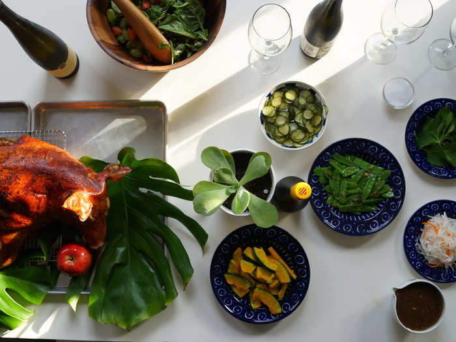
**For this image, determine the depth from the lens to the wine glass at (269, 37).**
127 cm

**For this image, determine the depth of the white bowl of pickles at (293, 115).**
130 cm

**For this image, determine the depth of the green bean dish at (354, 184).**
129 cm

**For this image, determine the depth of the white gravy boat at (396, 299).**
127 cm

